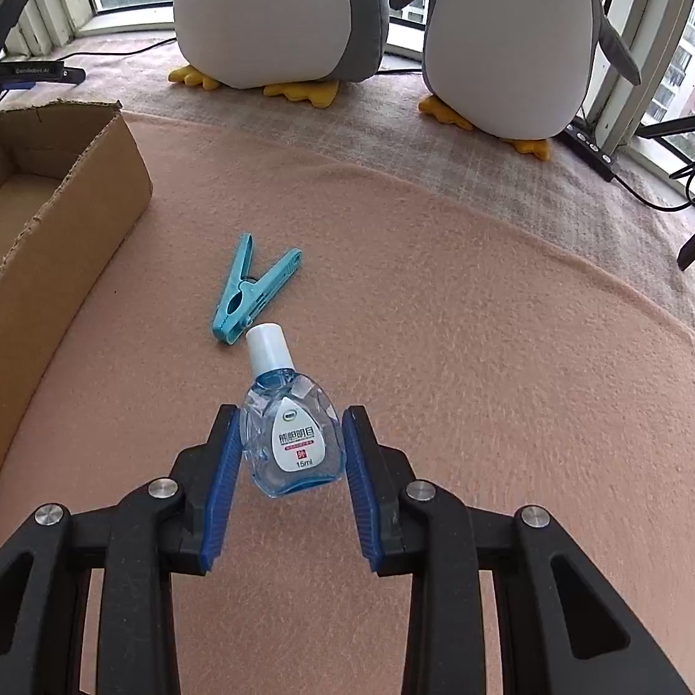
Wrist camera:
Suppose the image is mirrored so that its top and bottom trade places. Is the cardboard box located at (44,188) then on the right or left side?
1: left
2: right
1
Suppose the right side of the image were blacked out. Would the teal clothespin be hidden?
1: yes
2: no
2
Turn the image a quarter turn counterclockwise. Which of the small eye-drop bottle located at (290,428) or the teal clothespin would then be further left?
1: the teal clothespin
2: the small eye-drop bottle
1
In a depth visualization where nearer surfaces are drawn brighter, which would appear darker, the teal clothespin or the small eye-drop bottle located at (290,428)?
1: the teal clothespin
2: the small eye-drop bottle
1
If the camera rolled a half turn around its lens axis, which side of the image would the teal clothespin be on, right or left?
1: left
2: right
2
